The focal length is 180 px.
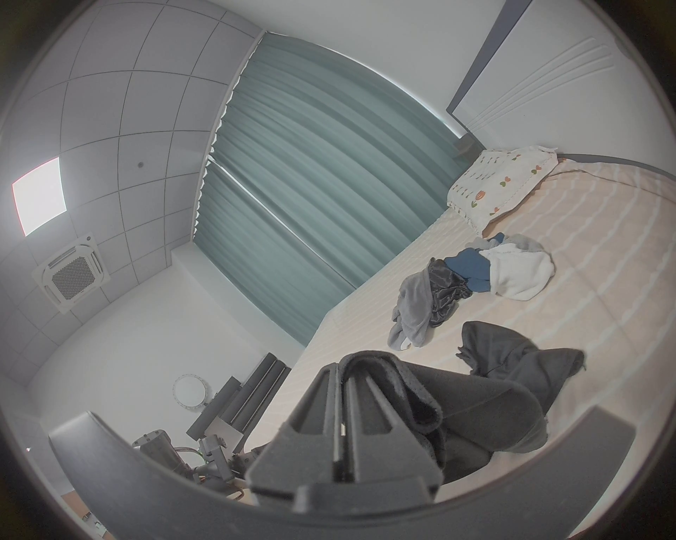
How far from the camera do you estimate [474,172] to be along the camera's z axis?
77.9cm

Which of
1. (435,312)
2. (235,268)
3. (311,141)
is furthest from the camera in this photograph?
(235,268)

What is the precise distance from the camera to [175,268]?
255.0 cm

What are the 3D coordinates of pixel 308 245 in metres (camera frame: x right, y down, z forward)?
(-0.315, -0.276, 1.968)

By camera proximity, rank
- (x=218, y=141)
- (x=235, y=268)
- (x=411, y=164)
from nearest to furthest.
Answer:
(x=411, y=164) → (x=218, y=141) → (x=235, y=268)

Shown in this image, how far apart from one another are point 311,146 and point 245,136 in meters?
0.847

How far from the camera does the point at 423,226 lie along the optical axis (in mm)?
1479

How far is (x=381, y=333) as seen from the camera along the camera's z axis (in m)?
0.712

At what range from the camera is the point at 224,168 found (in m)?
1.854

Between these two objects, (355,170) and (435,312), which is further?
(355,170)

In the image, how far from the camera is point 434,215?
4.604ft

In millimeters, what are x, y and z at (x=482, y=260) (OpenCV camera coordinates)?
(347, -24, 366)

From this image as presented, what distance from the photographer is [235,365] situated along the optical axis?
2.383 meters

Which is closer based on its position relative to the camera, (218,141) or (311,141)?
(311,141)

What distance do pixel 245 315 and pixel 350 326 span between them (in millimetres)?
2256

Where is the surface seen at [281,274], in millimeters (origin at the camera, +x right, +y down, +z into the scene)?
(-728, 47, 2315)

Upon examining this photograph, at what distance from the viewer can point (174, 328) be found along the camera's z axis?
2.138 metres

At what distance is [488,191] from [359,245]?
51.15 inches

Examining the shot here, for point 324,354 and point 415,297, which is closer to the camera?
point 415,297

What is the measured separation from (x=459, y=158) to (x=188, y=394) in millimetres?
4047

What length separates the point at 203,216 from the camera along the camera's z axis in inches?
93.70

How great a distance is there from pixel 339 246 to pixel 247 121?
1.724 meters

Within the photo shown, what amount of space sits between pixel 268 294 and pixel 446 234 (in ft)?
8.041
